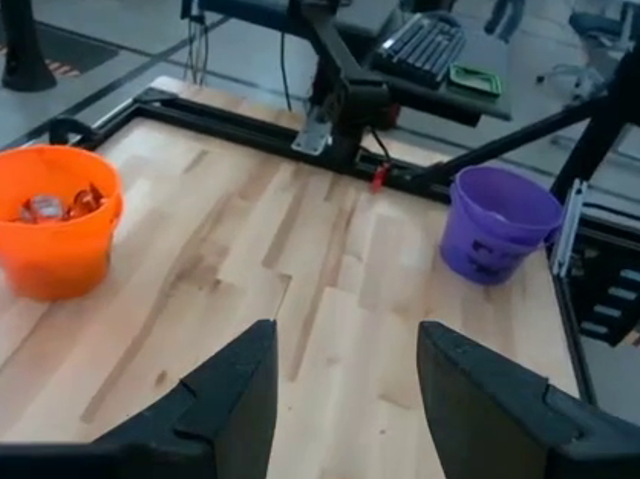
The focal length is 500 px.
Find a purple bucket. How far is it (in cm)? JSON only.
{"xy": [492, 251], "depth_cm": 64.9}
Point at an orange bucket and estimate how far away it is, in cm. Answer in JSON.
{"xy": [42, 259], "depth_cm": 48.5}
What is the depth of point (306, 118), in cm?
93.1
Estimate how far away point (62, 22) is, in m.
3.296
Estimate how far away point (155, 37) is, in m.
3.418
